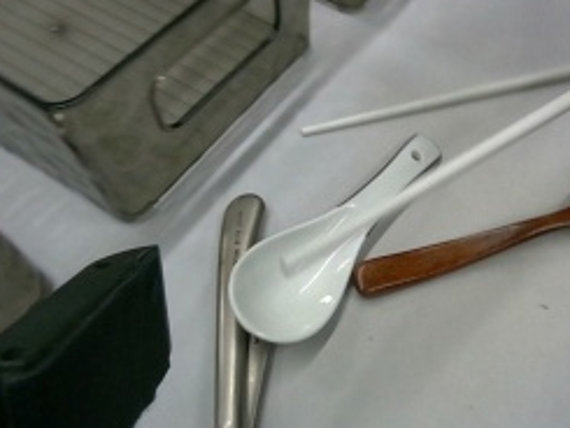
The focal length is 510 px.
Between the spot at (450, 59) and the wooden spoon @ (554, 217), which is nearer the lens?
wooden spoon @ (554, 217)

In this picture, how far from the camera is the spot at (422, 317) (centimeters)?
20.8

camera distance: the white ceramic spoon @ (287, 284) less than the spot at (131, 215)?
yes

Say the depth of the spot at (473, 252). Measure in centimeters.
21.5

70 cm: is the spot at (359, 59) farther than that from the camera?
no

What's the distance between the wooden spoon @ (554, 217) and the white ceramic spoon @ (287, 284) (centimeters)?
12.4

